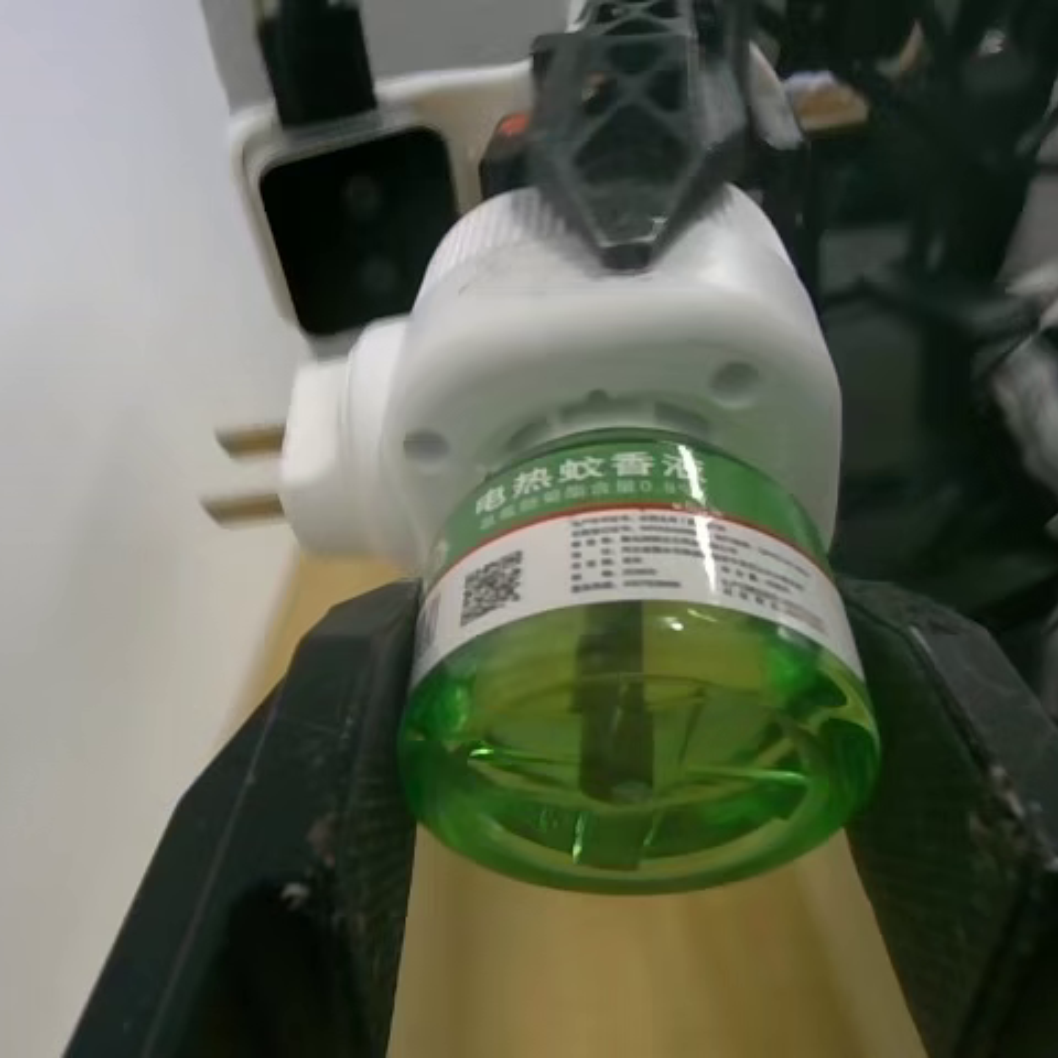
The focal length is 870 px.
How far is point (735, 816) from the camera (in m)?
0.08
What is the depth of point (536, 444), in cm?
9.5
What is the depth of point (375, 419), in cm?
10.7
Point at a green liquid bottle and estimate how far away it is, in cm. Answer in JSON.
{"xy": [638, 772], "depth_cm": 7.2}
